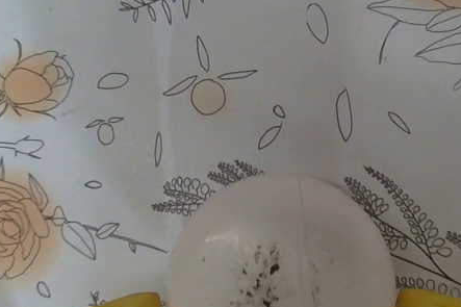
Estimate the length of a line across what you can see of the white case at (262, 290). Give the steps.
Real span ≈ 4.9 cm
Edge pixels: (167, 290), (395, 290)
Span in pixels = 395 - 167 = 228 px
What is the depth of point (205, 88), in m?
0.105
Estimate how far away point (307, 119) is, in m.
0.103
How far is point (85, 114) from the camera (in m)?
0.106
